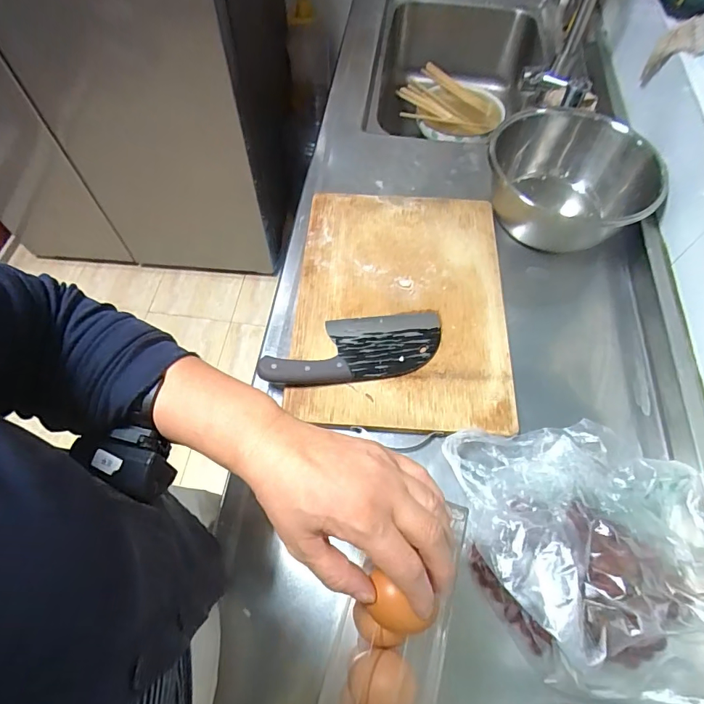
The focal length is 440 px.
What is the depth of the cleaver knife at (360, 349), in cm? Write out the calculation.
Opposite edges: (258, 360), (440, 340)
Actual size parallel to the image plane ≈ 23.7 cm
Size in pixels = sqrt((440 - 258)^2 + (360 - 340)^2) = 183 px
Distance from the camera = focal length * actual size / size in pixels = 440 * 23.7 / 183 = 57.0 cm
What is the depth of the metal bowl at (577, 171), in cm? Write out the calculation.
Opposite edges: (491, 179), (667, 179)
Actual size parallel to the image plane ≈ 28.5 cm
Size in pixels = 667 - 491 = 176 px
Distance from the camera = focal length * actual size / size in pixels = 440 * 28.5 / 176 = 71.2 cm
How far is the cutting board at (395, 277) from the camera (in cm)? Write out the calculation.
Opposite edges: (400, 197), (400, 431)
Actual size parallel to the image plane ≈ 33.5 cm
Size in pixels = 431 - 197 = 234 px
Distance from the camera = focal length * actual size / size in pixels = 440 * 33.5 / 234 = 63.0 cm
